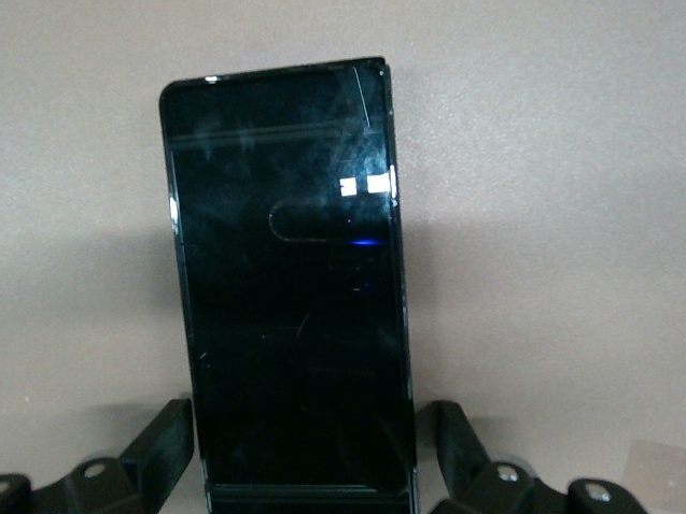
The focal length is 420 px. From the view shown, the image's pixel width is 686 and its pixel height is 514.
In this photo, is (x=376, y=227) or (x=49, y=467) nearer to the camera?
(x=376, y=227)

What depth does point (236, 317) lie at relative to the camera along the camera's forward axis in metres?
0.124

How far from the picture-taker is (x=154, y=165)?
13.9 centimetres

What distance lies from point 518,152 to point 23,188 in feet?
0.546

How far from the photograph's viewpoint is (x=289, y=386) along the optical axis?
0.125 metres

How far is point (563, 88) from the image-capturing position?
0.423 ft

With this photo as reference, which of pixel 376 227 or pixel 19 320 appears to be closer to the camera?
pixel 376 227

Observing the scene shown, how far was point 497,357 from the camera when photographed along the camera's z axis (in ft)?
0.460

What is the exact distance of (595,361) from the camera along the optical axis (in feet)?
0.455

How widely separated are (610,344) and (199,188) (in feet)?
0.461

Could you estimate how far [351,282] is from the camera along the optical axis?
0.393ft

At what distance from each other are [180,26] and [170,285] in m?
0.085

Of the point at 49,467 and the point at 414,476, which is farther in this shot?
the point at 49,467

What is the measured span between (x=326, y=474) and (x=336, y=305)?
0.054 m

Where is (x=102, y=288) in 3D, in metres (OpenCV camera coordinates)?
(-0.084, 0.011, 0.145)

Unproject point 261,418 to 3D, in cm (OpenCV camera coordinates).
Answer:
(-2.5, 5.0, 12.8)

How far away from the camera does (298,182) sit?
4.62 inches

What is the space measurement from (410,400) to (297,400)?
3.4cm

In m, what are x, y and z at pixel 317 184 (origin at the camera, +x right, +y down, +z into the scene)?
(-0.007, -0.020, 0.117)

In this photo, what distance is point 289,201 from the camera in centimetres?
11.8

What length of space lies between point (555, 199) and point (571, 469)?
0.094 meters
